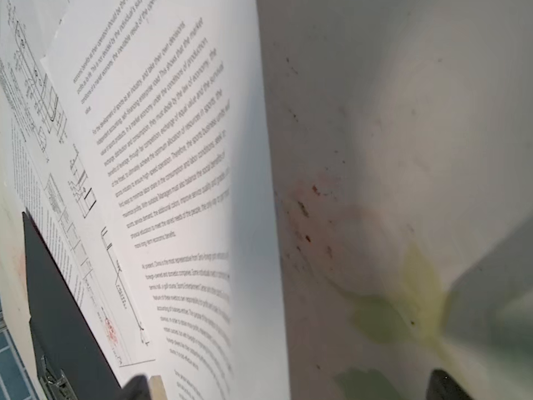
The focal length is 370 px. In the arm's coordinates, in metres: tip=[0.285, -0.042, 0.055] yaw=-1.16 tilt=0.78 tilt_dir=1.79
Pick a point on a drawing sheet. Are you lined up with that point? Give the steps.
Drawing sheet: pixel (49, 177)
Going straight down, the gripper lands at: (365, 310)
Error right in the picture ~ -0.304 m
Error up in the picture ~ -0.028 m, ignoring height (the point only appears above the landing spot because of the viewpoint)
Picture right, in the arm's axes = (cos(yaw), sin(yaw)) = (cos(-1.16), sin(-1.16)) = (0.399, -0.917)
Picture up, in the arm's axes = (-sin(yaw), cos(yaw)) = (0.917, 0.399)
Move = error right * picture right + error up * picture up = -0.304 * (0.399, -0.917) + (-0.028) * (0.917, 0.399) = (-0.147, 0.268) m
Goal = tip + move = (0.285, -0.042) + (-0.147, 0.268) = (0.138, 0.226) m
Length of the move = sqrt((-0.147)**2 + 0.268**2) = 0.306 m
Lined up (within 0.02 m)? 0.306 >= 0.02, so no
